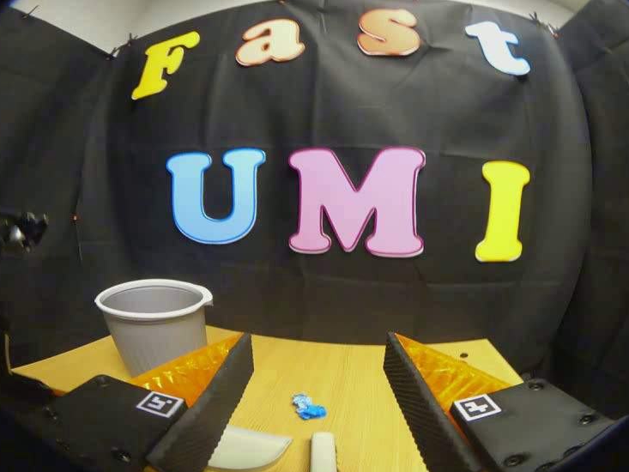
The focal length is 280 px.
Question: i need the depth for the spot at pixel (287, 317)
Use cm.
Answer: 74 cm

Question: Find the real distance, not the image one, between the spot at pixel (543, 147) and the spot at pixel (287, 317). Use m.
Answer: 0.95 m

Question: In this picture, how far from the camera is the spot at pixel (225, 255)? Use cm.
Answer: 76 cm

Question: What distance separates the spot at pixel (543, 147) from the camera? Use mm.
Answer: 556 mm

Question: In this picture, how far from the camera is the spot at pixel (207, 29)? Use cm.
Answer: 71 cm

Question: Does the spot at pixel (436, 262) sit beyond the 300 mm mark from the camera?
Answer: yes

